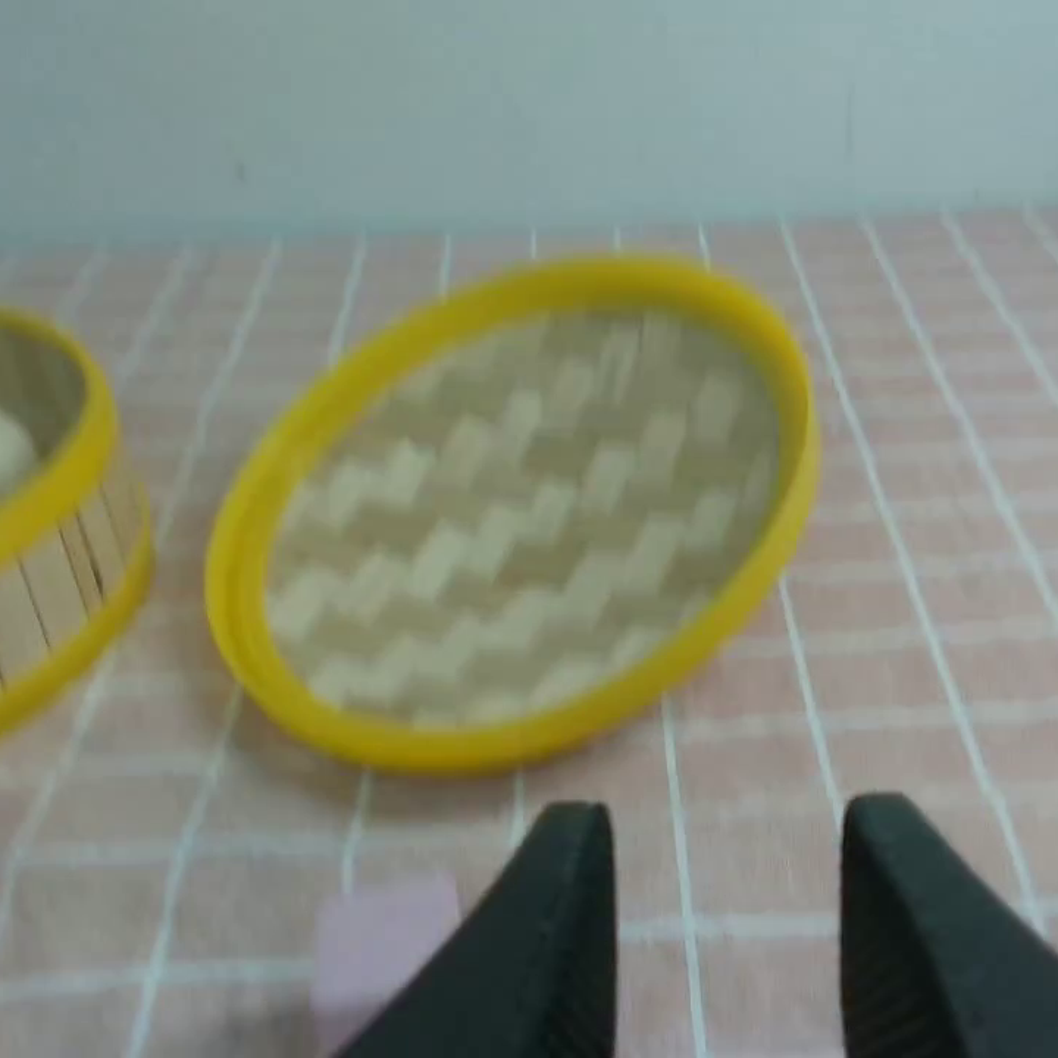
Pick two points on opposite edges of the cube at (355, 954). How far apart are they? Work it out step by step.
Real size ~ 4.4 cm
Edges: (310, 1000), (439, 871)
Size in pixels = sqrt((439 - 310)**2 + (1000 - 871)**2) = 182 px
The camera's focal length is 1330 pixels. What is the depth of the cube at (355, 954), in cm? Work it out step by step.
Distance from the camera = focal length * real size / size in pixels = 1330 * 4.4 / 182 = 32.2 cm
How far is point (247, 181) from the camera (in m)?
0.76
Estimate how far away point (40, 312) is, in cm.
70.3
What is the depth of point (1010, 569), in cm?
50.5
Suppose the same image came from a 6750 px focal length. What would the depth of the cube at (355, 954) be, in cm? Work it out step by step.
Distance from the camera = focal length * real size / size in pixels = 6750 * 4.4 / 182 = 163.2 cm
